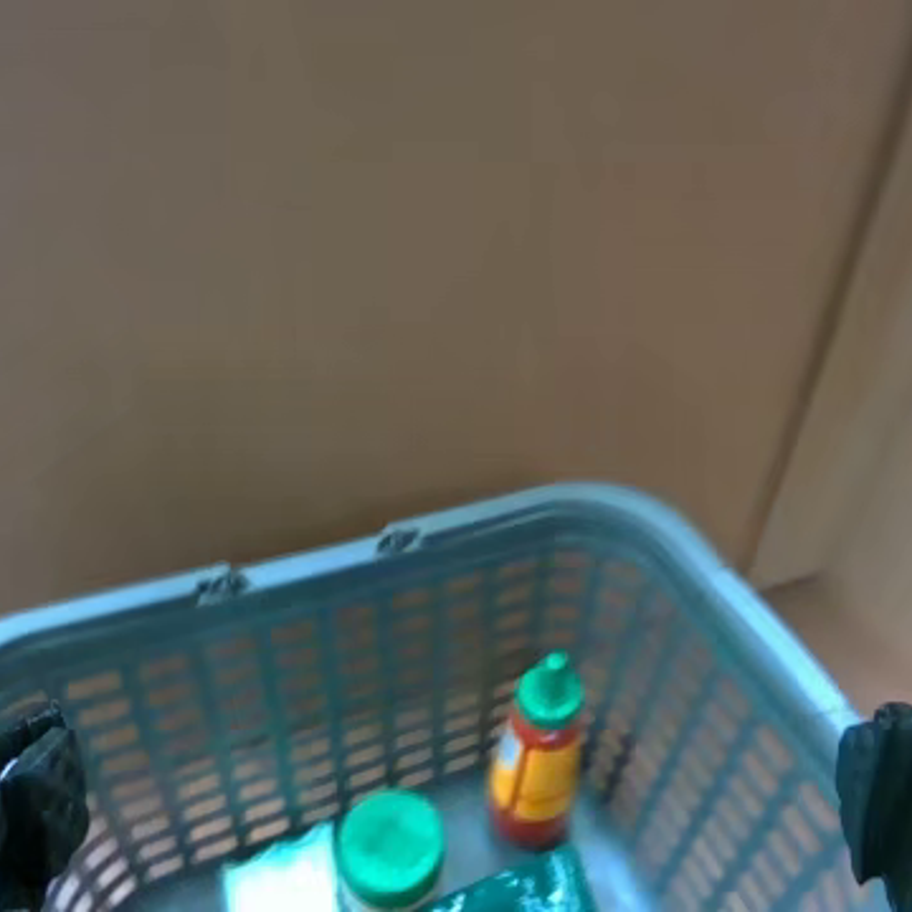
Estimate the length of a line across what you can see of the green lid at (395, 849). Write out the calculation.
Actual size ≈ 6.7 cm
Endpoints: (335, 849), (444, 849)
Size in the image = 444 - 335 = 109 px
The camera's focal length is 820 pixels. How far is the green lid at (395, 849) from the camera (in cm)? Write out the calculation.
Distance = focal length · actual size / size in the image = 820 · 6.7 / 109 = 50.4 cm
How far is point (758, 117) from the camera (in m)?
0.508
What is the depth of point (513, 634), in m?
0.558
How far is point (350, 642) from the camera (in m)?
0.510
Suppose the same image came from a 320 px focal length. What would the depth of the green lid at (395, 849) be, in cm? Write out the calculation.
Distance = focal length · actual size / size in the image = 320 · 6.7 / 109 = 19.7 cm
